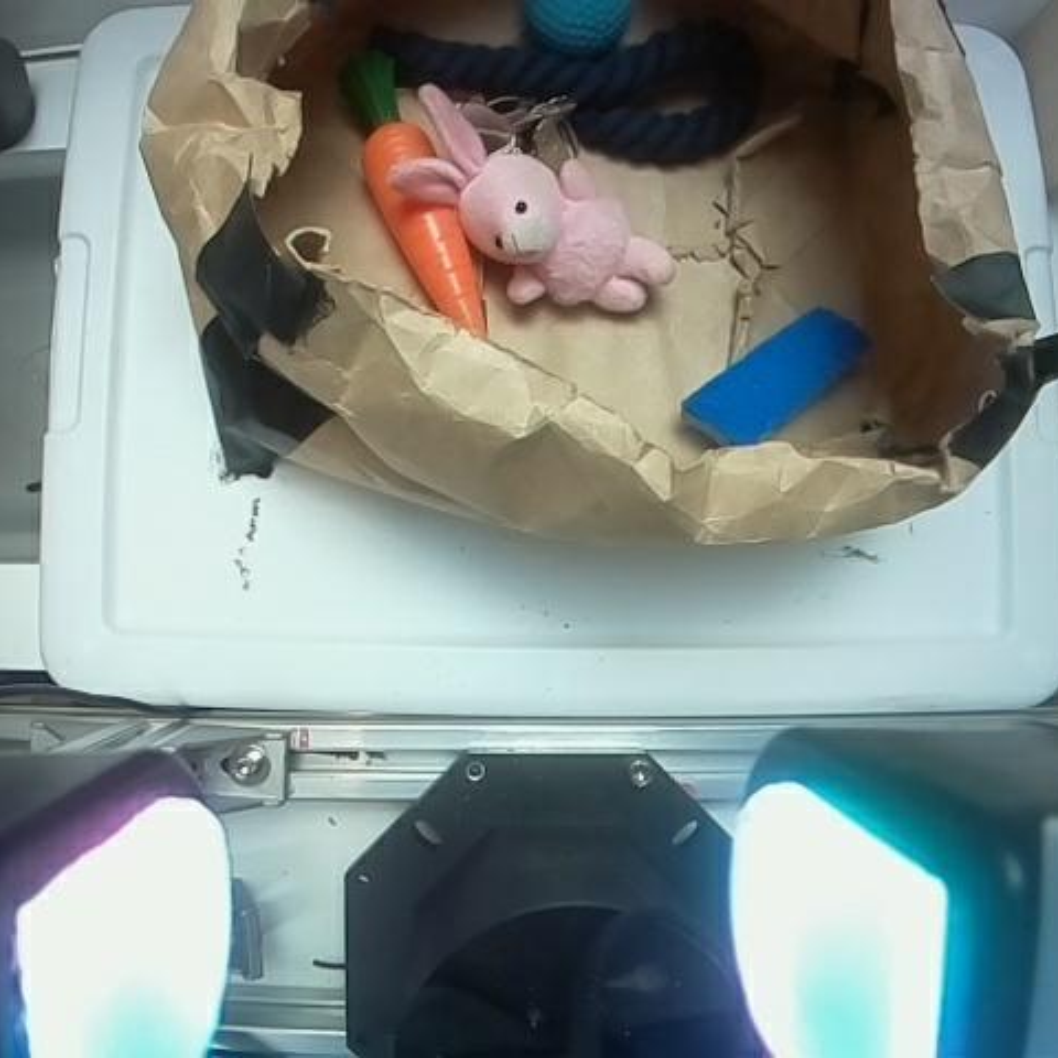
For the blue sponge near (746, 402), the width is 29 millimetres.
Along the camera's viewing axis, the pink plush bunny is 251 millimetres out.
